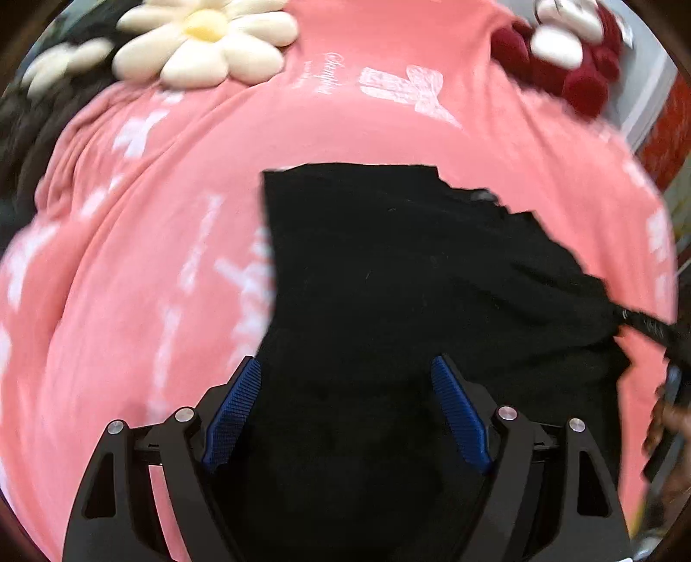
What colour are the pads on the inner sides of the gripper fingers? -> The pads on the gripper fingers are blue.
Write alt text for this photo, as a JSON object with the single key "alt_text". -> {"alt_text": "A black garment lying on pink patterned fabric, with a gripper reaching in from below and plush items at the top."}
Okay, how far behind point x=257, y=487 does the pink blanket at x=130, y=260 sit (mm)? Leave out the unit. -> 67
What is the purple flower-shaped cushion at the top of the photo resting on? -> The flower is white with a yellow centre, not purple; it's on pink fabric.
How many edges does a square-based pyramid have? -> A square-based pyramid has eight edges.
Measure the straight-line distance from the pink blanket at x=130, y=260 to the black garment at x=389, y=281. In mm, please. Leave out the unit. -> 198
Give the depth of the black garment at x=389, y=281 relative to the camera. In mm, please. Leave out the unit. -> 158
